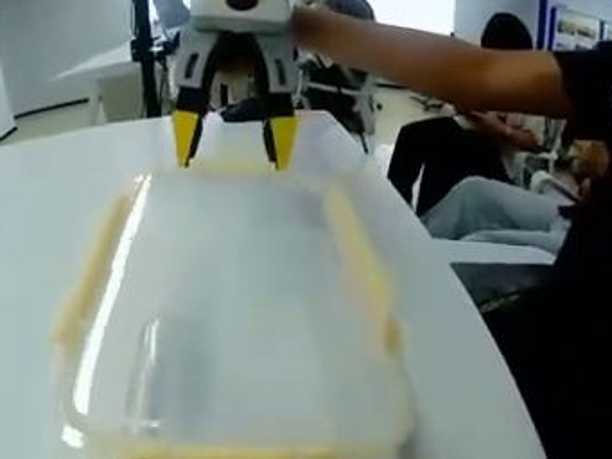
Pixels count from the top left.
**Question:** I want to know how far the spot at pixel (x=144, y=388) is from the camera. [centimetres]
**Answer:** It's about 18.6 centimetres away.

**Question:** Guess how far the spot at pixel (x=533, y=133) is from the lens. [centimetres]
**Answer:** About 123.6 centimetres.

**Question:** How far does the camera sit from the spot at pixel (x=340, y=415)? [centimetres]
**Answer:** The camera is 18.8 centimetres from the spot at pixel (x=340, y=415).

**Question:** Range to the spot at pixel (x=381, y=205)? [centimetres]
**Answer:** I'd estimate 42.3 centimetres.

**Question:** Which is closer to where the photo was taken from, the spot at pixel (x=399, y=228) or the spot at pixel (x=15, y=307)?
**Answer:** The spot at pixel (x=15, y=307) is closest.

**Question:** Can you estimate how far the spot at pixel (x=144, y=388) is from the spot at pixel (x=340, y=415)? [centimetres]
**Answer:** Looks like 11.2 centimetres.

